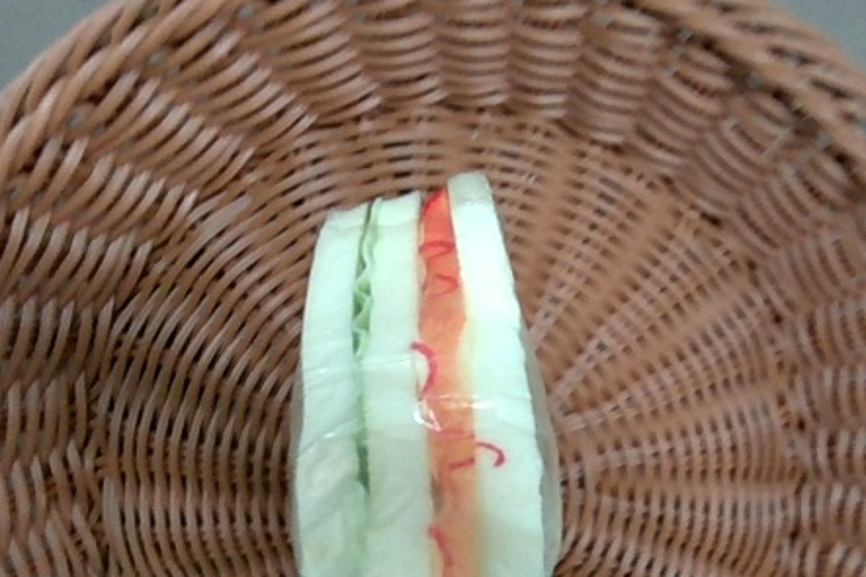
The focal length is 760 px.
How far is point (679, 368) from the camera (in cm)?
22.9
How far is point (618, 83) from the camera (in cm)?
20.2
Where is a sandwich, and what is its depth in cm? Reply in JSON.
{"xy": [425, 501], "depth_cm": 13.7}
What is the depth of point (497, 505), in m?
0.138
